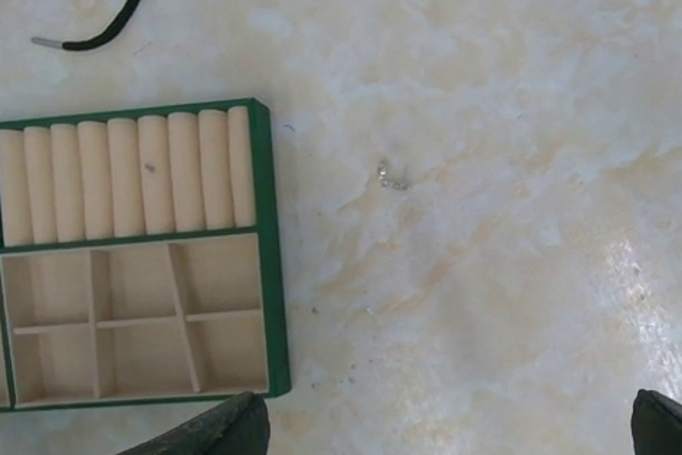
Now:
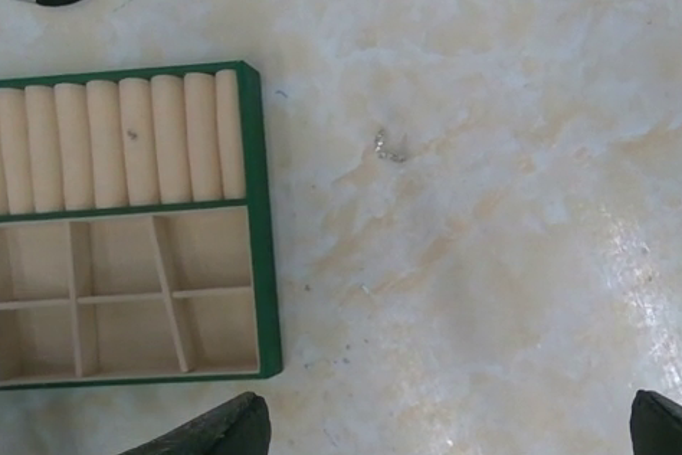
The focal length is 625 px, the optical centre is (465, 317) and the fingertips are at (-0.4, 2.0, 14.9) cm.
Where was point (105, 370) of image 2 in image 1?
[121, 391]
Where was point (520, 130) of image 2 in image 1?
[515, 158]
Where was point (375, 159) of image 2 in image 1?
[378, 187]
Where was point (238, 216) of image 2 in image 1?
[248, 243]
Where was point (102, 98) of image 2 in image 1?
[122, 135]
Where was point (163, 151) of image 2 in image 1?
[178, 183]
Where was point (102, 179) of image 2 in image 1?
[121, 209]
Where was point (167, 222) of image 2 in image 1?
[182, 249]
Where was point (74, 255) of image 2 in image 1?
[93, 282]
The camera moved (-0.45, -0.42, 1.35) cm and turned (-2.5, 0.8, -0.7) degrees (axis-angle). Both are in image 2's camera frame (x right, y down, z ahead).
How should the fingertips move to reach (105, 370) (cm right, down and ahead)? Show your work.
Match in image 1: (121, 391)
Lens distortion: small
With the camera's turn undone = (121, 391) rotated by (2.5, -0.8, 0.7) degrees = (110, 360)
Parallax in y = 360 - 370 = -10 px
Pixels from centre = 360 - 317 = 43 px
Depth = (focal length * move down - pixels from centre * move ahead) / parallax = (625 * (-0.42) - 43 * 1.35) / (-10) = (-262.5 - 58.05) / (-10) = -320.55 / (-10) = 32.1 cm
Right of the camera ~ -18.7 cm
Down from the camera ~ 2.7 cm
Offset = (right, down, depth) - fingertips = (-18.7, 2.7, 32.1) - (-0.4, 2.0, 14.9) = (-18.3, 0.7, 17.2) cm
Would closing now pinch that exact spot? no
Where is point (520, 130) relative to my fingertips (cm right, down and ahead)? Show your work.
Match in image 1: (515, 158)
Lens distortion: small
With the camera's turn undone = (515, 158) rotated by (2.5, -0.8, 0.7) degrees = (509, 129)
Parallax in x = 509 - 520 = -11 px
Pixels from centre = 509 - 465 = 44 px
Depth = (focal length * move right - pixels from centre * move ahead) / parallax = (625 * (-0.45) - 44 * 1.35) / (-11) = (-281.25 - 59.4) / (-11) = -340.65 / (-11) = 31.0 cm
Right of the camera = (x - centre x) * depth / focal length = (520 - 465) * 31.0 / 625 = 2.7 cm
Down from the camera = (y - centre y) * depth / focal length = (130 - 317) * 31.0 / 625 = -9.3 cm
Offset = (right, down, depth) - fingertips = (2.7, -9.3, 31.0) - (-0.4, 2.0, 14.9) = (3.1, -11.3, 16.1) cm
Would closing now pinch that exact spot? no
